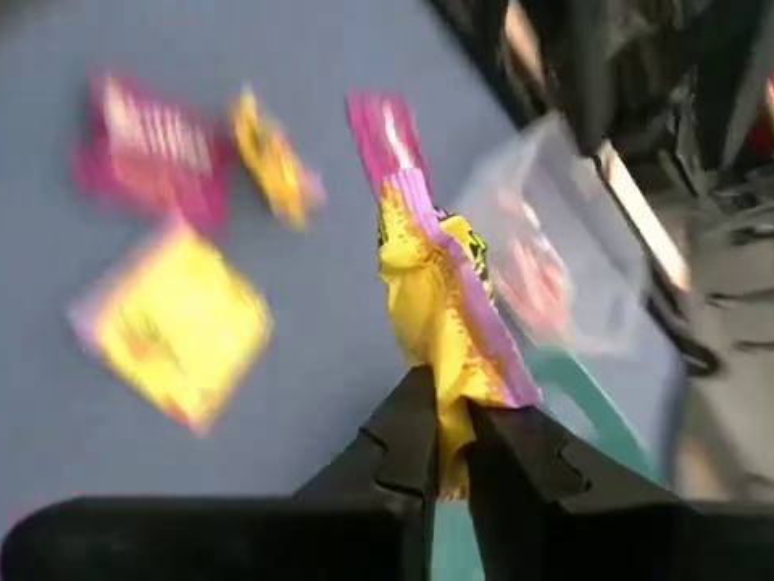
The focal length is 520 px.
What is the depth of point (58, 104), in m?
0.263
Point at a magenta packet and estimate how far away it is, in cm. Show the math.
Position in the image: (153, 158)
Edge pixels: (93, 132), (224, 170)
Span in the image = √((224 − 93)² + (170 − 132)²) = 136 px
Actual span ≈ 7.1 cm
Depth = focal length × actual span / span in the image = 520 × 7.1 / 136 = 27.1 cm
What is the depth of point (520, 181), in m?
0.445
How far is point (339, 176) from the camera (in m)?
0.382
